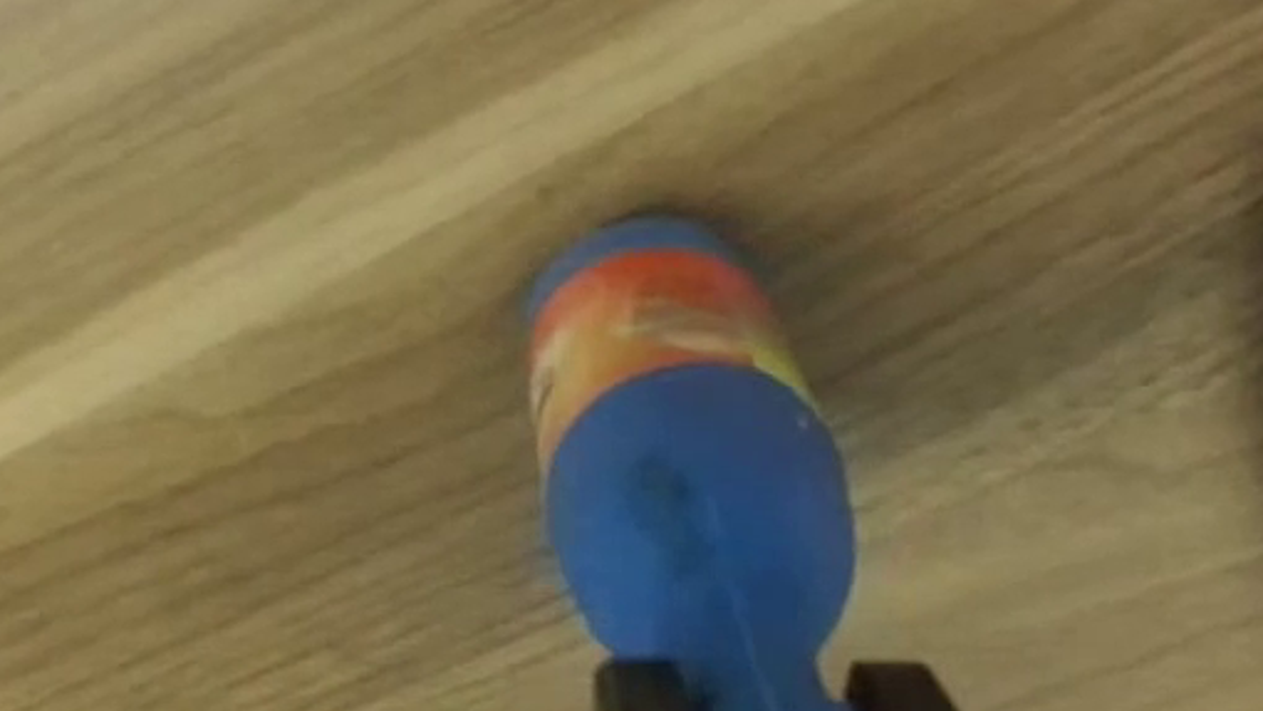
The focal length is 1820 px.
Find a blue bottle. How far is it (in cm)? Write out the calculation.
Pixel: (684, 442)
Edges: (581, 610), (845, 485)
Span in pixels = √((845 − 581)² + (610 − 485)²) = 292 px
True span ≈ 3.1 cm
Distance from the camera = focal length × true span / span in pixels = 1820 × 3.1 / 292 = 19.3 cm
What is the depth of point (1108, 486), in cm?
26.9
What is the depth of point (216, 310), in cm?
26.2
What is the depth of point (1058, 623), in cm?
28.1
